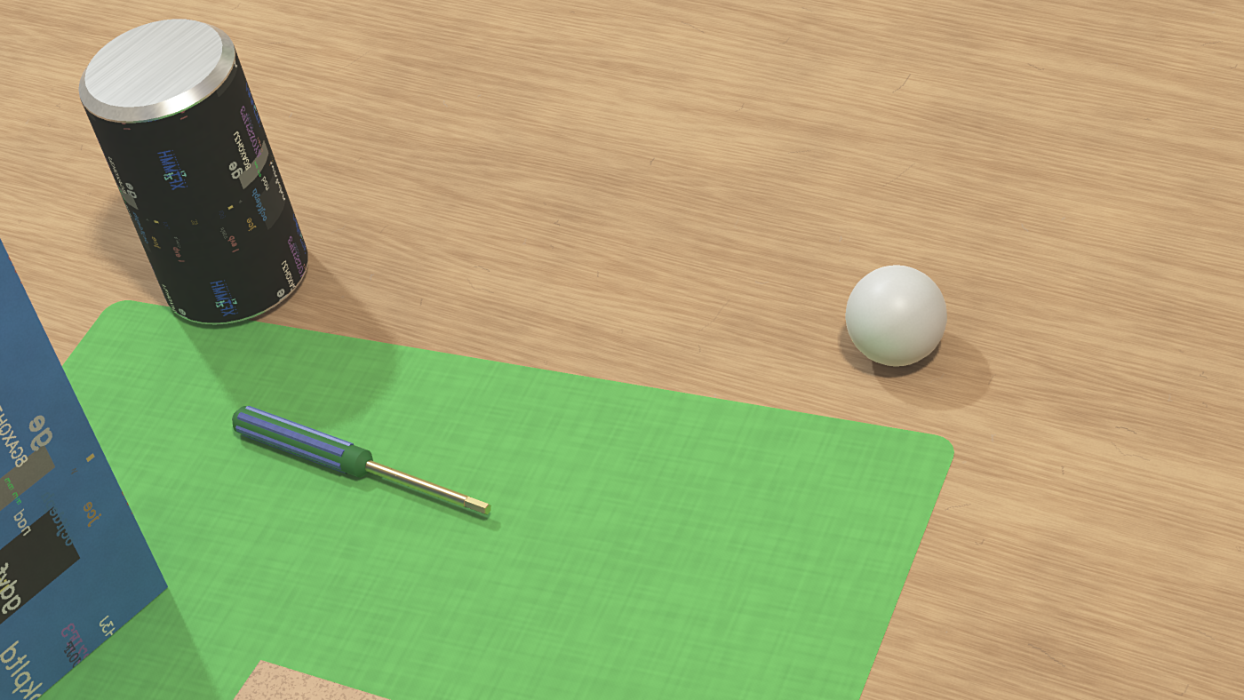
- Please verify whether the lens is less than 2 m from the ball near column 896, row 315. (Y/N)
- Y
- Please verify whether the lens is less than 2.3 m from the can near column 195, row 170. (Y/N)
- Y
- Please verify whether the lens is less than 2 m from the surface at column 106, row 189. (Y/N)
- Y
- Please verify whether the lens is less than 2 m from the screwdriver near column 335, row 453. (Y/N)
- Y
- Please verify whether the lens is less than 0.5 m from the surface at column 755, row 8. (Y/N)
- N
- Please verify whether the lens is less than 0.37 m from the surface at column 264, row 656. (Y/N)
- N
